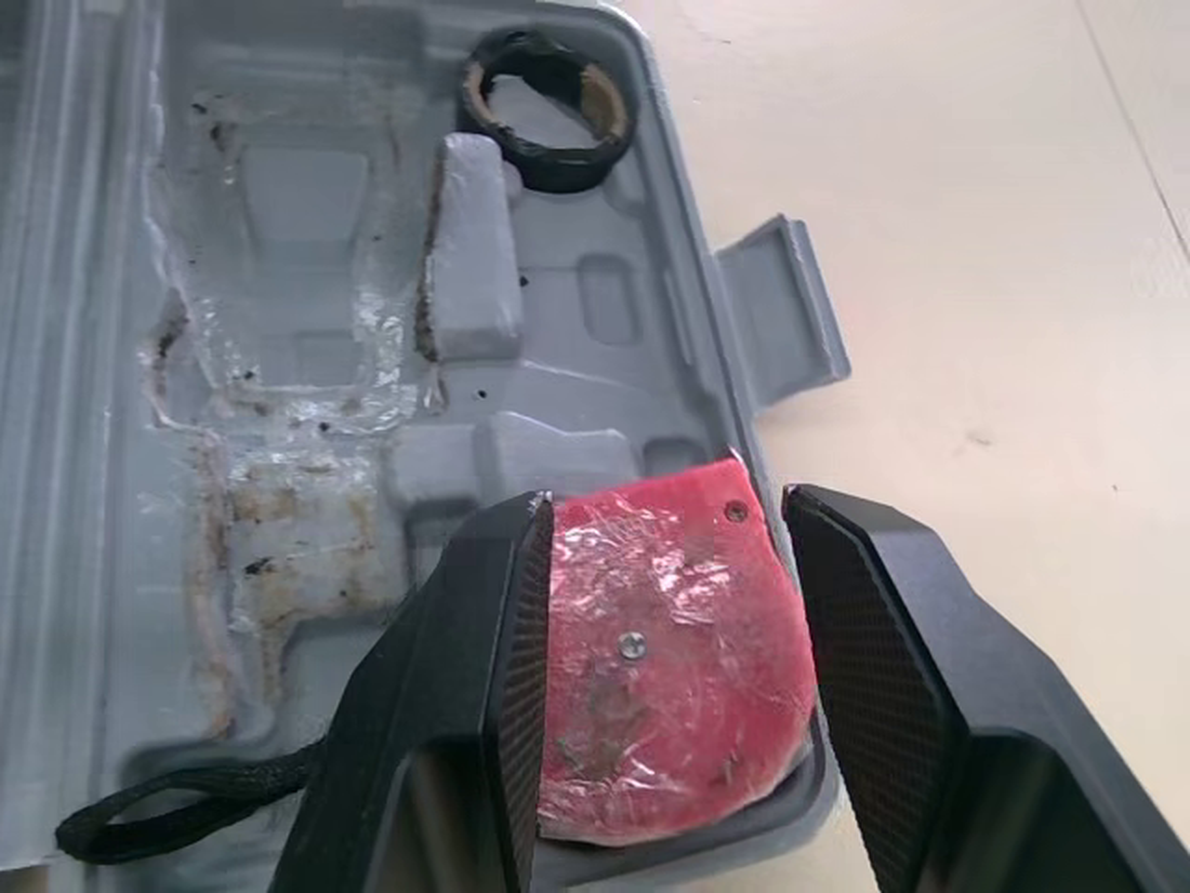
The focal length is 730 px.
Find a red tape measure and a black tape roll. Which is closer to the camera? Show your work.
Red tape measure: at (674, 670), depth ≈ 12.2 cm
Black tape roll: at (545, 93), depth ≈ 18.4 cm
Compare the depths: 12.2 < 18.4
Closer to the camera: red tape measure
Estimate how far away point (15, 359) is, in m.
0.125
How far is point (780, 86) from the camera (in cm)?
21.6
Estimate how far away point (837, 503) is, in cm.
8.8
